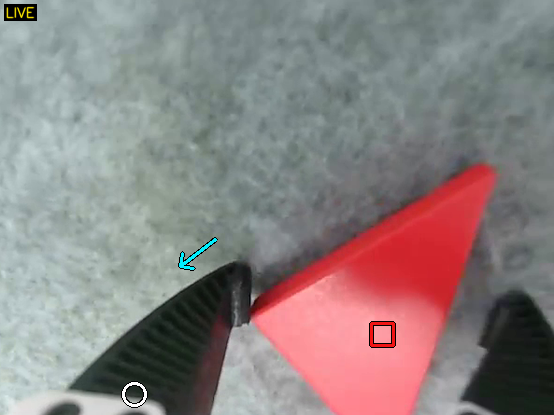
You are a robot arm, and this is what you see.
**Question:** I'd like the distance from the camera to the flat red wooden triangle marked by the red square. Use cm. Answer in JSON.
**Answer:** {"result_cm": 11.0}

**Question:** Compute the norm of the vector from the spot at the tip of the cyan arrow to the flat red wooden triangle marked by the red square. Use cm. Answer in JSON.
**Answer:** {"result_cm": 5.8}

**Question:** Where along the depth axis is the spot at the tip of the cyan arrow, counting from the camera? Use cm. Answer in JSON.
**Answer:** {"result_cm": 12.1}

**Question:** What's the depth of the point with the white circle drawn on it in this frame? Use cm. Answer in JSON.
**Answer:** {"result_cm": 7.8}

